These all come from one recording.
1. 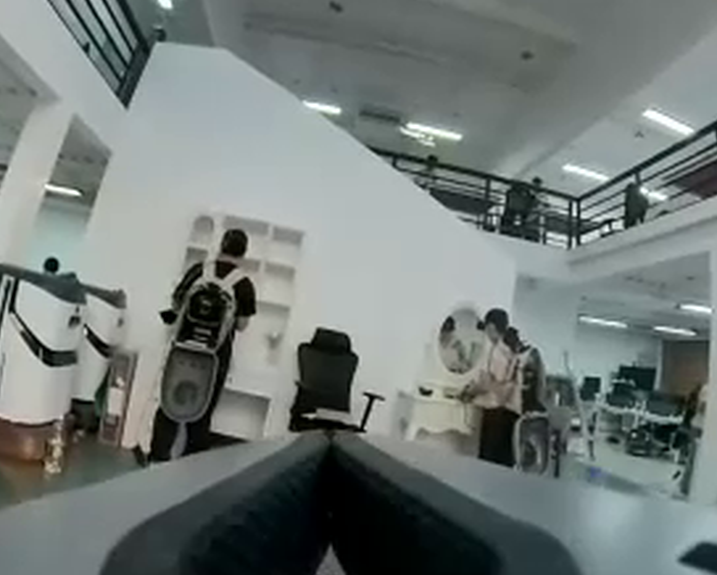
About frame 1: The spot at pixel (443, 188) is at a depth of 5.48 metres.
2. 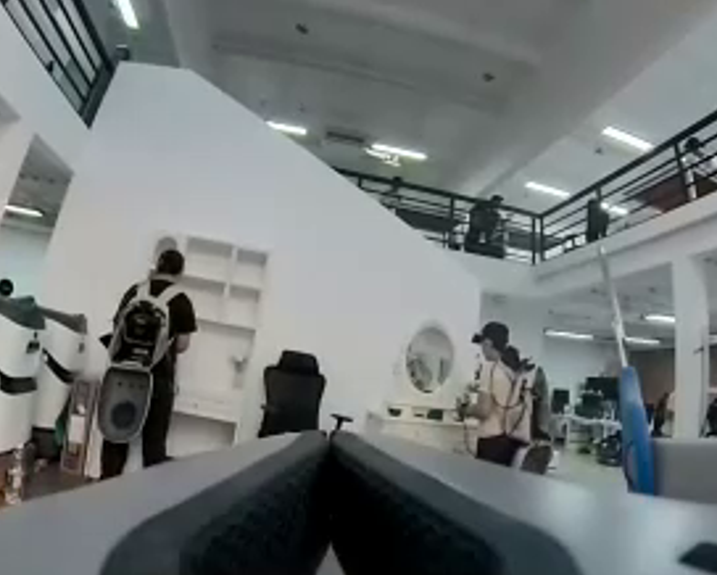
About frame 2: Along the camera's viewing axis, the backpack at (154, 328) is 2.18 metres out.
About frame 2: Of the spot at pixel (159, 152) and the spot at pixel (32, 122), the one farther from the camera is the spot at pixel (159, 152).
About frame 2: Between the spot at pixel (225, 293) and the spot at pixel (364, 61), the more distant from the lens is the spot at pixel (364, 61).
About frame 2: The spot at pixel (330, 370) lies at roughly 3.25 metres from the camera.
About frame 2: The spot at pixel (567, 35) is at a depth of 4.80 metres.
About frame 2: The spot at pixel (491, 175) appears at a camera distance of 7.16 metres.
